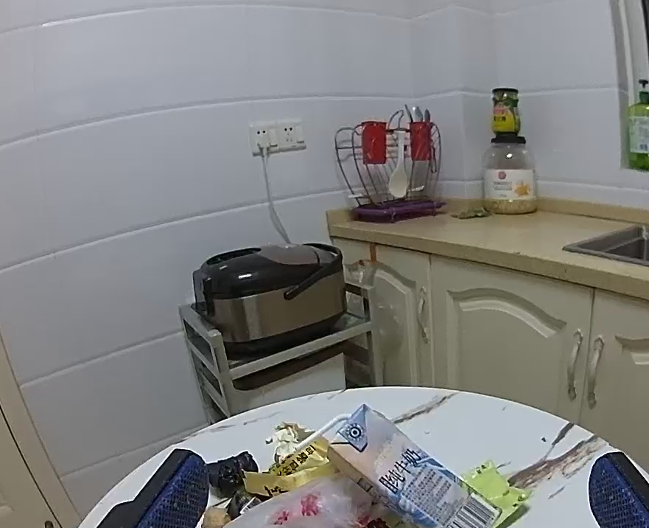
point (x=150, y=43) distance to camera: 1.069 m
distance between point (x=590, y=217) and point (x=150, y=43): 1.338 m
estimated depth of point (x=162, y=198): 1.161 m
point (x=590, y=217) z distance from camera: 1.175 m
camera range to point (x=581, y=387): 0.751 m
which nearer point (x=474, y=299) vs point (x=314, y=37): point (x=474, y=299)
